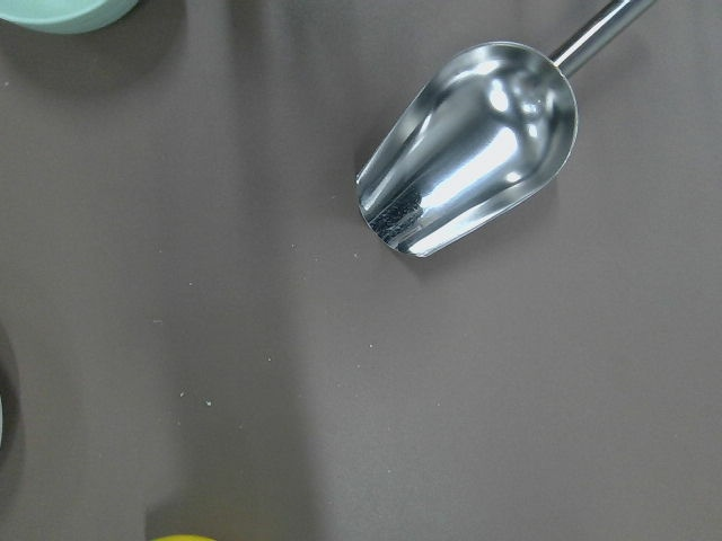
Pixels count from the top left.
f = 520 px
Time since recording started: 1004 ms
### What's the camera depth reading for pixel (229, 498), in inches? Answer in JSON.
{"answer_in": 14.0}

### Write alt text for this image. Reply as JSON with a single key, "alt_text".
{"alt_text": "A shiny metal scoop lying on a grey-brown surface, with parts of other objects at the edges of the view."}

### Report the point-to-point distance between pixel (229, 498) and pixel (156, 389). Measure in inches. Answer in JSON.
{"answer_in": 3.5}

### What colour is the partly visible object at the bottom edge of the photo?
Yellow

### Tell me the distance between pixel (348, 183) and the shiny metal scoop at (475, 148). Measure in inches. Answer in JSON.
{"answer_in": 3.4}

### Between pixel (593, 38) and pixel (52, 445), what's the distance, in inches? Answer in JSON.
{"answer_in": 17.2}

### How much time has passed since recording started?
1004 ms

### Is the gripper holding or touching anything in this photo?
No gripper is visible in the photo, and nothing appears to be held.

